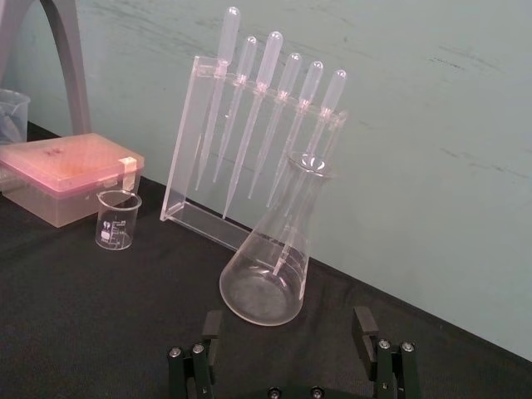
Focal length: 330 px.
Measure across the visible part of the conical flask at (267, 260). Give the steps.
True size ~ 15.8 cm
Edge pixels: (254, 322), (291, 153)
Size in pixels = sqrt((291 - 254)**2 + (322 - 153)**2) = 173 px
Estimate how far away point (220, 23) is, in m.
0.623
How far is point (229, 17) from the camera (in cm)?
30.6
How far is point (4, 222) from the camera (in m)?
0.309
